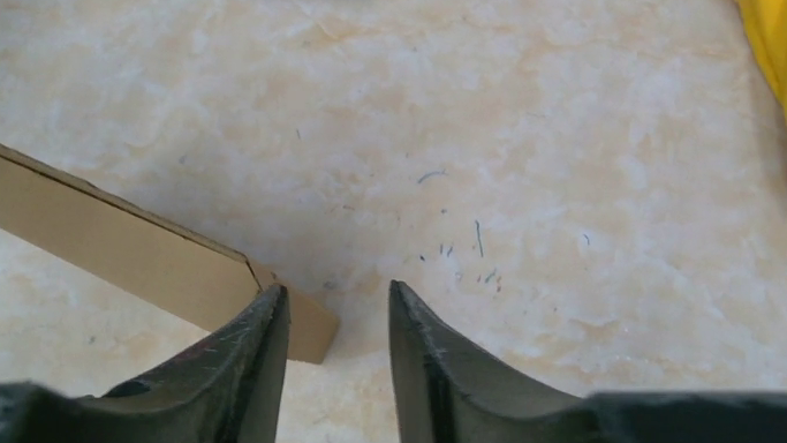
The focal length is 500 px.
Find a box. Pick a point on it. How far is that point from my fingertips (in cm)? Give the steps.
Where the fingertips would meet: at (338, 292), depth ≈ 14.9 cm
Box: at (194, 277), depth ≈ 20.0 cm
Forward = object depth - fingertip depth = 20.0 - 14.9 = 5.1 cm
Right of the fingertips ≈ -5.9 cm
Down from the fingertips ≈ 0.1 cm
Distance = sqrt(forward^2 + right^2 + down^2) = sqrt(5.1^2 + (-5.9)^2 + 0.1^2) = 7.8 cm
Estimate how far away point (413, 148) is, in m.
0.35
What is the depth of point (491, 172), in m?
0.34
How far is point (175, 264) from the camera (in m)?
0.20
